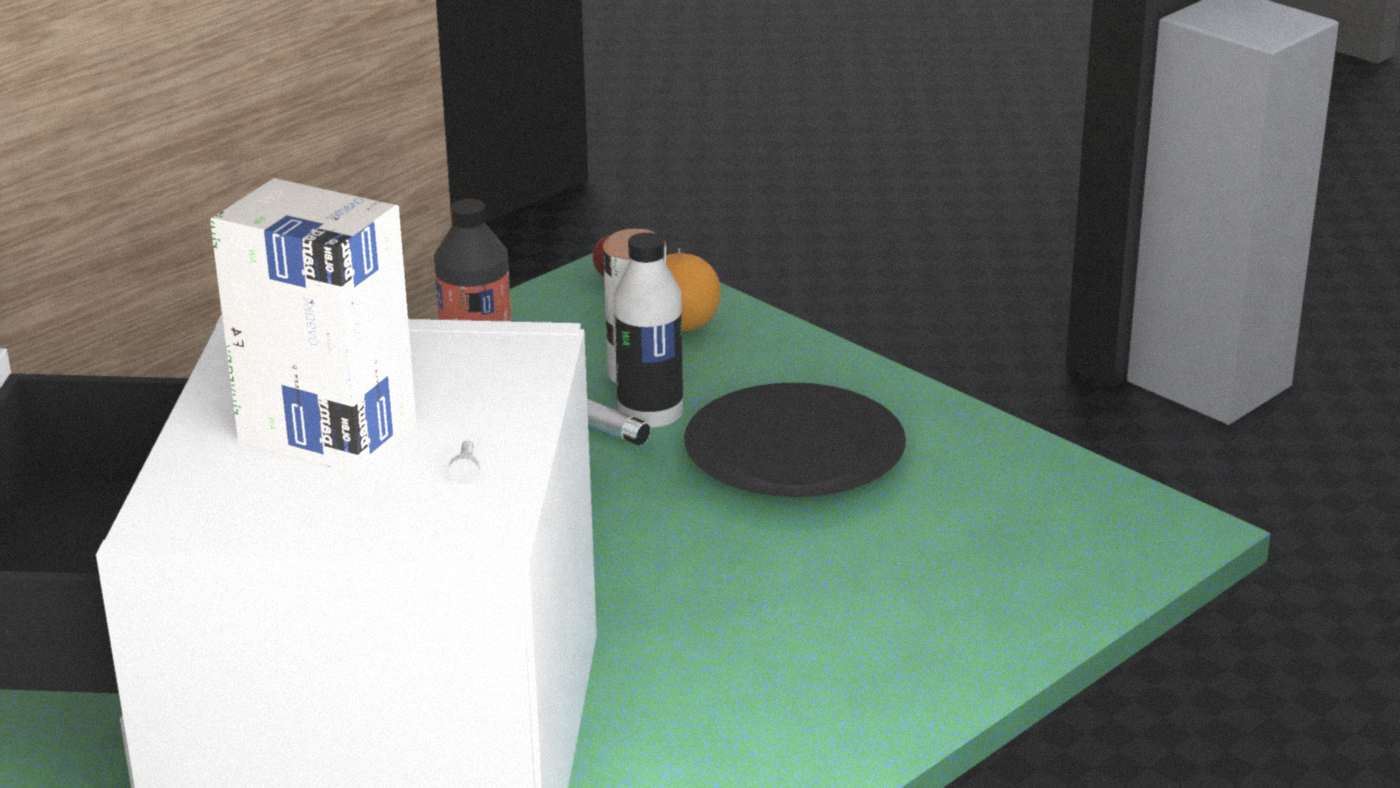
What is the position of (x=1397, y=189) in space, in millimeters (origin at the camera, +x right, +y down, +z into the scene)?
(1219, -357, 4179)

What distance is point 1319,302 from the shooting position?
12.529 feet

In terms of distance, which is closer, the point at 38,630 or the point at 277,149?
the point at 38,630

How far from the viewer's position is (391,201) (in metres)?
2.50

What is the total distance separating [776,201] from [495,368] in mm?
2606

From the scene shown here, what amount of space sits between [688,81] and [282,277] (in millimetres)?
3260

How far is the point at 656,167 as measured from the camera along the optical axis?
4293mm

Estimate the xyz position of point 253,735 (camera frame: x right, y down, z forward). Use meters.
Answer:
(-0.273, 0.209, 1.464)

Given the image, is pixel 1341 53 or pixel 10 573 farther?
pixel 1341 53

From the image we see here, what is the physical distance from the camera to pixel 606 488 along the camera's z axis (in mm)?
1943

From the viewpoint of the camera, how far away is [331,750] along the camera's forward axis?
146.5 cm

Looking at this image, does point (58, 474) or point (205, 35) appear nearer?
point (58, 474)

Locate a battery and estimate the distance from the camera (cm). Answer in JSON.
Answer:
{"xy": [617, 423], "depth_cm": 199.8}

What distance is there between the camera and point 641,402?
6.609 ft

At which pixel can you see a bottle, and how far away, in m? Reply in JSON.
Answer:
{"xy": [472, 268], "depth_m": 2.051}

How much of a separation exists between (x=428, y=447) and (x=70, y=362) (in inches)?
34.94

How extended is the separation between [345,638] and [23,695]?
15.94 inches

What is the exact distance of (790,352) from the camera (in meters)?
2.14

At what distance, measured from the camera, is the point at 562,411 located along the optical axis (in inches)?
60.73
